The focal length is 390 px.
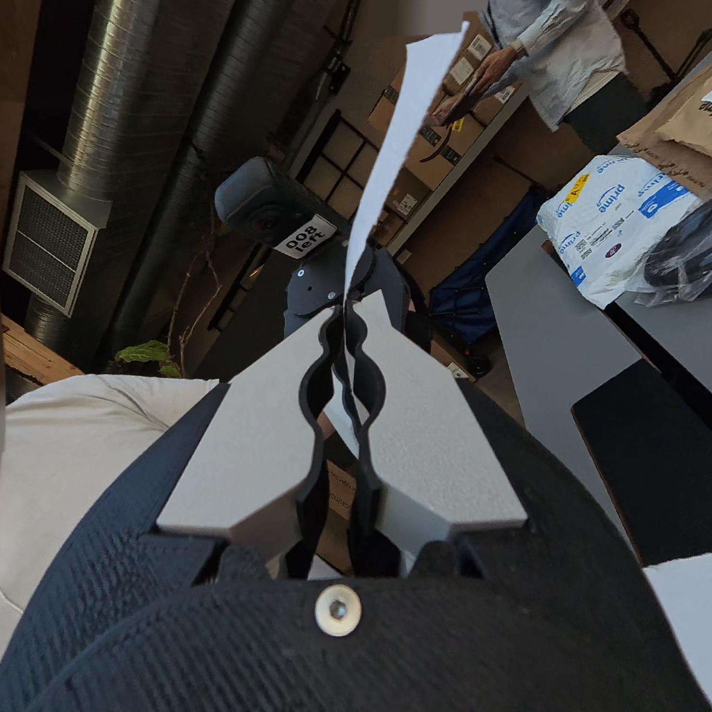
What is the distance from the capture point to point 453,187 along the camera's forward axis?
9.045 feet

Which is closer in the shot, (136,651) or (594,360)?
(136,651)

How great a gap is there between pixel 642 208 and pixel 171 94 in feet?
8.083

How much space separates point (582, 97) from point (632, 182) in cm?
128.2

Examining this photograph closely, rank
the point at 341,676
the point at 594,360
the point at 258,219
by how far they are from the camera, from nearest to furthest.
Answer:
the point at 341,676 < the point at 258,219 < the point at 594,360

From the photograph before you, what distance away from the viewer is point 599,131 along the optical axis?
1.598m

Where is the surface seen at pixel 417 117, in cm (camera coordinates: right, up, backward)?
(1.5, 6.0, -9.5)

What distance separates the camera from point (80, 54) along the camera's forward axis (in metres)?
2.160

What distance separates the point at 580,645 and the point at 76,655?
0.063 m

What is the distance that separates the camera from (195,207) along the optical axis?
10.683ft

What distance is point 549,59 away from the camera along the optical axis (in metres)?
1.489

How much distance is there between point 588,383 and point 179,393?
0.522 metres

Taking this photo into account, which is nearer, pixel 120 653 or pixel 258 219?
pixel 120 653

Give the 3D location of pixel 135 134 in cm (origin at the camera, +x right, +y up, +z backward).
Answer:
(-123.9, 124.5, -208.1)

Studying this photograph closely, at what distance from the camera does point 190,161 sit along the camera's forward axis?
9.326 feet

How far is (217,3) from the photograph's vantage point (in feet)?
6.332

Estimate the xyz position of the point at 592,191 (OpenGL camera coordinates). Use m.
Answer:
(0.409, 0.287, -0.672)

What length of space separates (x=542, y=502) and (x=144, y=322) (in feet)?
14.856

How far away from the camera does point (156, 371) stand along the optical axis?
357.6cm

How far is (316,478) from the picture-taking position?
7.3cm

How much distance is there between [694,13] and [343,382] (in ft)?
10.513

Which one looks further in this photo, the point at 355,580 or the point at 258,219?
the point at 258,219

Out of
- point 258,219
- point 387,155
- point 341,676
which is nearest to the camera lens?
point 341,676
